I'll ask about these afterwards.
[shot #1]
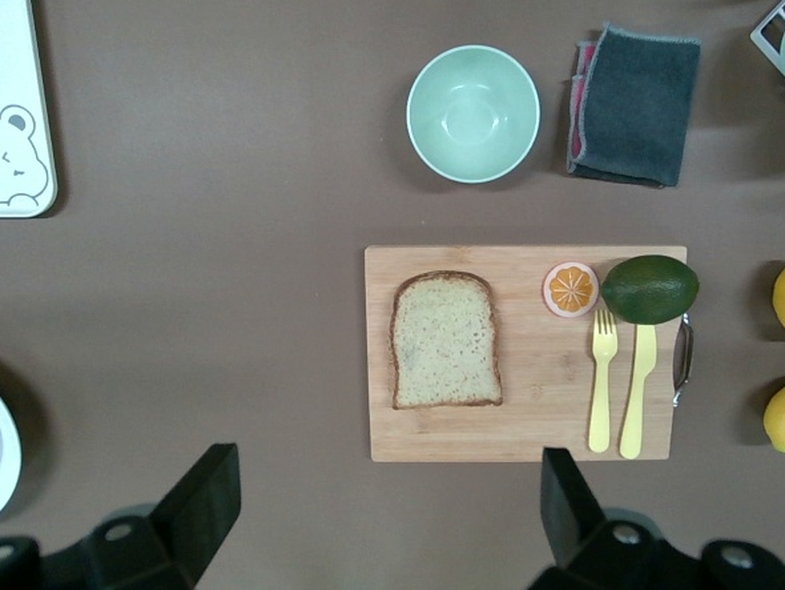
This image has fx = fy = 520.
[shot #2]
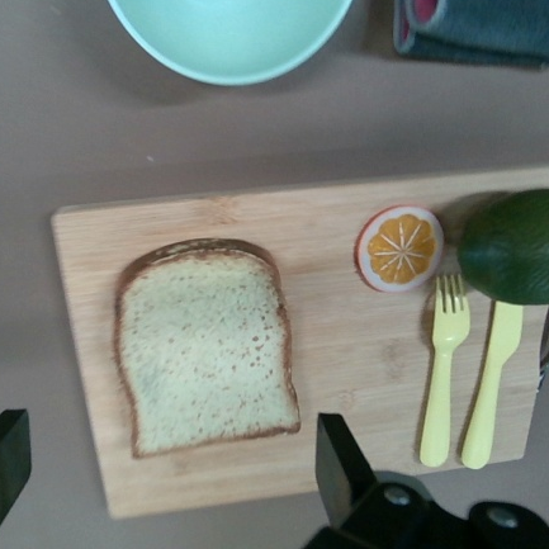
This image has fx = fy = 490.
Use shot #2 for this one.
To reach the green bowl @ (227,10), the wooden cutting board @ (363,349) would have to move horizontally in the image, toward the left.
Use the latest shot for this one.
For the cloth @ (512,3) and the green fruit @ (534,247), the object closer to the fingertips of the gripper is the green fruit.
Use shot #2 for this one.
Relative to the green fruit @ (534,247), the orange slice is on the left in the image.
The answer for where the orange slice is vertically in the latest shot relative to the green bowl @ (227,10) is down.
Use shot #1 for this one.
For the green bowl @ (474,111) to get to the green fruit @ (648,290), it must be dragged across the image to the right.
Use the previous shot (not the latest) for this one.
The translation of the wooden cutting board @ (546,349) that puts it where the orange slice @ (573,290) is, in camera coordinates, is 0.02 m to the right, 0.06 m up and 0.02 m back.
